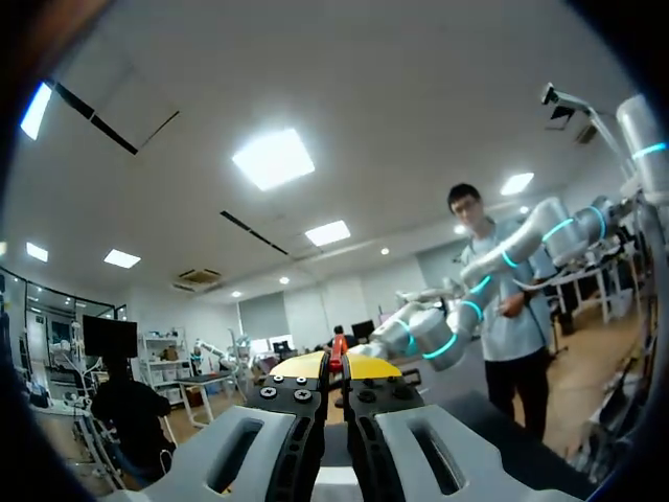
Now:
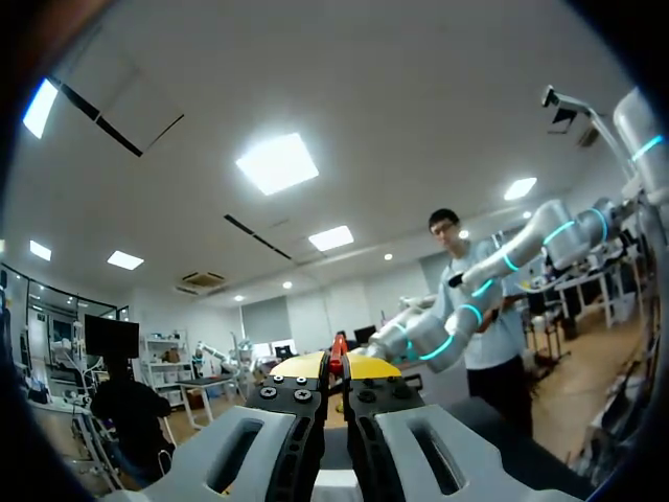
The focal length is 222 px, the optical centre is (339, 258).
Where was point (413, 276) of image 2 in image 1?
[409, 271]
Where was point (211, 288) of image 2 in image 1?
[208, 284]
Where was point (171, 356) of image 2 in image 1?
[170, 354]
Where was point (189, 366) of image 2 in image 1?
[188, 364]
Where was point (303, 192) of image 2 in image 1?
[300, 188]
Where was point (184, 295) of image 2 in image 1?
[181, 292]
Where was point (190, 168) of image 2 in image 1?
[186, 165]
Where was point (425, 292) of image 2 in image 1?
[422, 286]
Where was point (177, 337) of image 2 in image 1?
[175, 334]
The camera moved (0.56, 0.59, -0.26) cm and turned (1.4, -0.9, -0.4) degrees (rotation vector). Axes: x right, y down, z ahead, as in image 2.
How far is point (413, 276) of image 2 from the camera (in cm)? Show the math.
Match in image 1: (409, 271)
Lens distortion: small
With the camera's turn undone = (409, 271) rotated by (-1.4, 0.9, 0.4) degrees = (413, 277)
Parallax in y = 277 - 276 = 1 px, too small to triangulate
Depth by eye ≈ 502.0 cm
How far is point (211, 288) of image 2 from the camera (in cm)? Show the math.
Match in image 1: (208, 284)
Lens distortion: too large to triangulate
Depth by eye ≈ 419.3 cm
